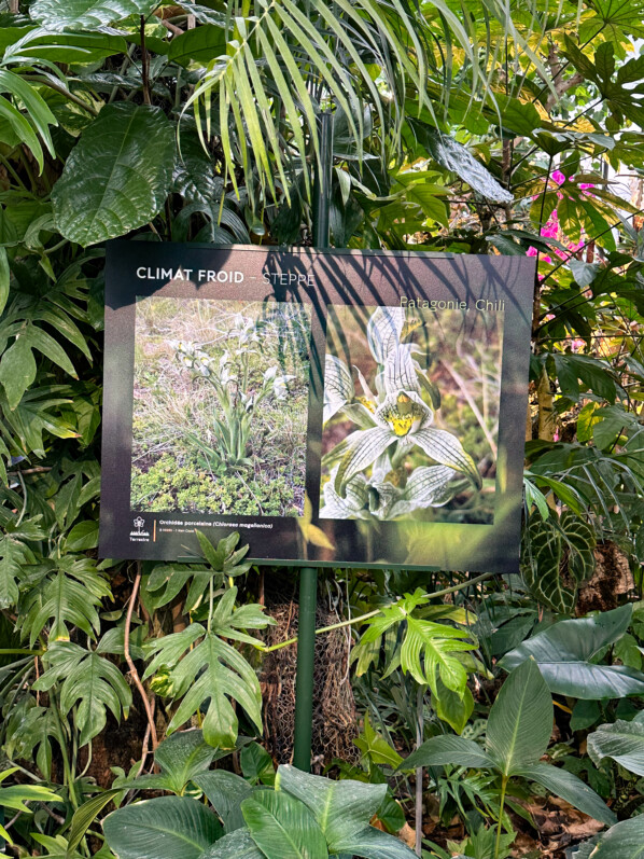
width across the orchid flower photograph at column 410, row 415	24 cm.
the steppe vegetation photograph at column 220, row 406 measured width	24 cm.
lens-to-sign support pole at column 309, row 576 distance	160 cm.
